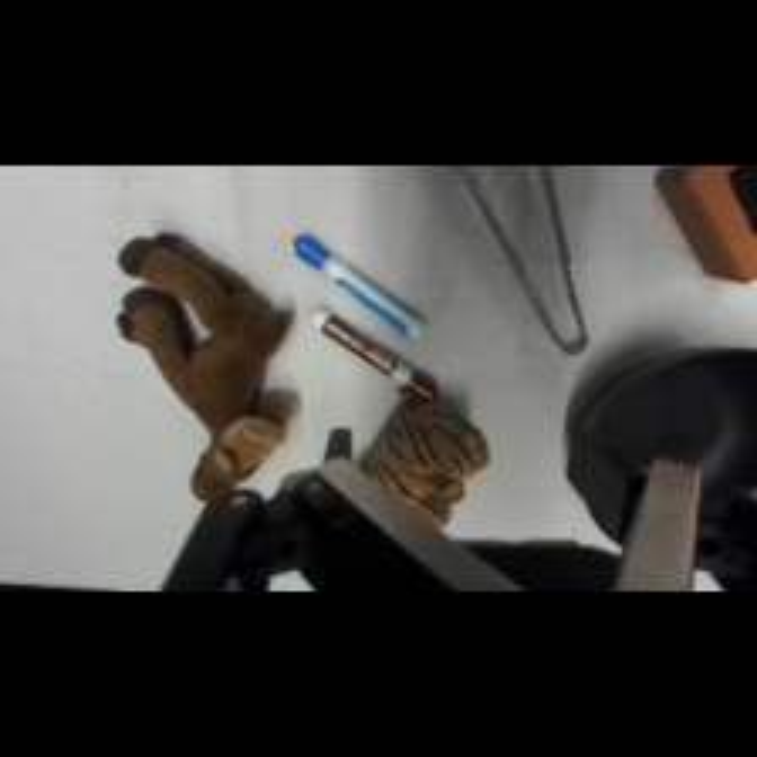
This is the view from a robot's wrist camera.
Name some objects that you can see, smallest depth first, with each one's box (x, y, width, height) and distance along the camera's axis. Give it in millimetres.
- orange box: [656, 166, 101, 118]; 262 mm
- brown plush toy: [365, 395, 125, 132]; 324 mm
- blue marker: [294, 237, 132, 101]; 329 mm
- brown plush toy: [118, 233, 179, 267]; 331 mm
- brown marker: [311, 308, 128, 94]; 340 mm

